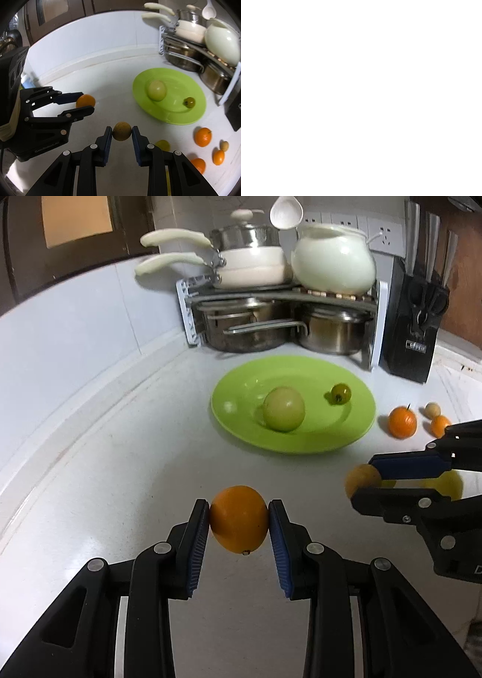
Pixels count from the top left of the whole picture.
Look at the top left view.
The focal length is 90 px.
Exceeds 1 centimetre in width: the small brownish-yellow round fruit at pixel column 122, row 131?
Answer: Yes
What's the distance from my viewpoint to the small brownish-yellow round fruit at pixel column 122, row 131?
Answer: Close to 11.1 centimetres.
